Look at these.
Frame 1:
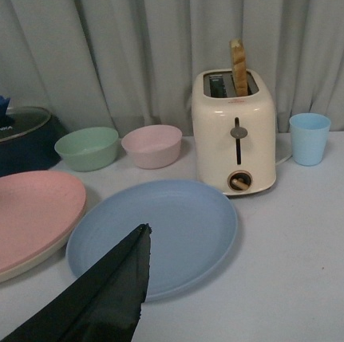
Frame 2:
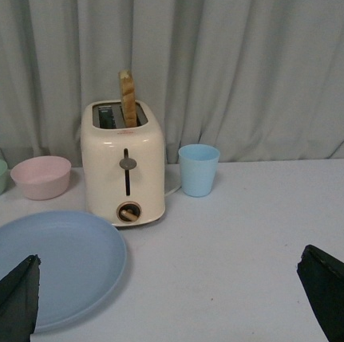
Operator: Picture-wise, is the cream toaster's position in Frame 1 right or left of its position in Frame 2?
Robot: Right.
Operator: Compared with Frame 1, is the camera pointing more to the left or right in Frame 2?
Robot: Right.
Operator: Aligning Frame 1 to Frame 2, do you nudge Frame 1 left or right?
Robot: Left.
